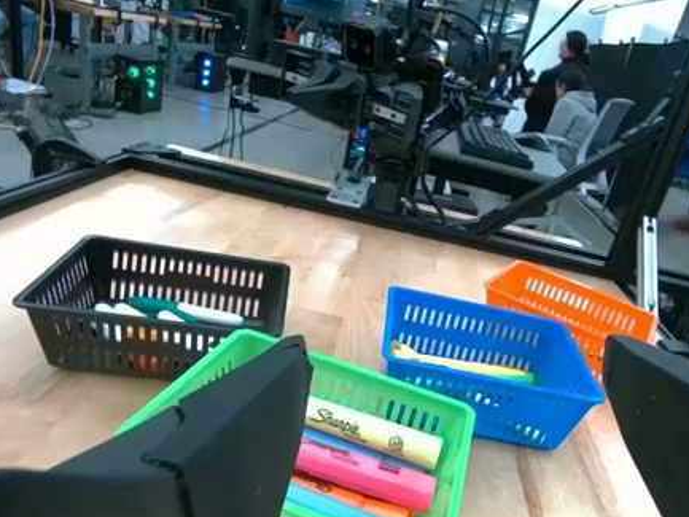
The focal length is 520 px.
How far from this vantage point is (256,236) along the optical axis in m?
0.636

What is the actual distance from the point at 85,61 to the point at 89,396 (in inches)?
128.94

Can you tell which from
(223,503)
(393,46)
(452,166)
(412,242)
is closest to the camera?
(223,503)

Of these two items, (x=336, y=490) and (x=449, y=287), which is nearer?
(x=336, y=490)

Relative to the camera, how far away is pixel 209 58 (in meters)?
3.468

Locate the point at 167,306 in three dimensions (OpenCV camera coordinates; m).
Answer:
(-0.138, 0.038, 0.424)

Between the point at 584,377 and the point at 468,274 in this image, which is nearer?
the point at 584,377

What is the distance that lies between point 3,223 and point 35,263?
9.7cm

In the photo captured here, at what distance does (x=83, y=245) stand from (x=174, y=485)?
39.5 centimetres

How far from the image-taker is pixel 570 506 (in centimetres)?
31.1

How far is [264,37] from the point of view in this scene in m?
1.214

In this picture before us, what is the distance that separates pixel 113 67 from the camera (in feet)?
10.514

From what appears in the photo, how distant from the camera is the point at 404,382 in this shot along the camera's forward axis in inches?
12.52

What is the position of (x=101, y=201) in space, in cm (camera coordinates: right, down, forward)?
(-28.7, -6.8, 65.0)

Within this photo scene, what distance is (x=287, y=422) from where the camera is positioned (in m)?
0.094

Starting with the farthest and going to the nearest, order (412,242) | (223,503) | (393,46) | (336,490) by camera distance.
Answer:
1. (412,242)
2. (393,46)
3. (336,490)
4. (223,503)

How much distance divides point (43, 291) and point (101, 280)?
0.069 metres

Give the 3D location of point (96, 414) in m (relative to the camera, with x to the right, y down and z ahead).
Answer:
(-0.150, 0.095, 0.330)

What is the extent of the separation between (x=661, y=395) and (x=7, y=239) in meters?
0.571

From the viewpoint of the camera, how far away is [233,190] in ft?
2.548

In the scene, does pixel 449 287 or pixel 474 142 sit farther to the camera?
pixel 474 142

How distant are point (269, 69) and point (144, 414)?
1057 millimetres

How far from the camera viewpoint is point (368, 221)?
2.490ft
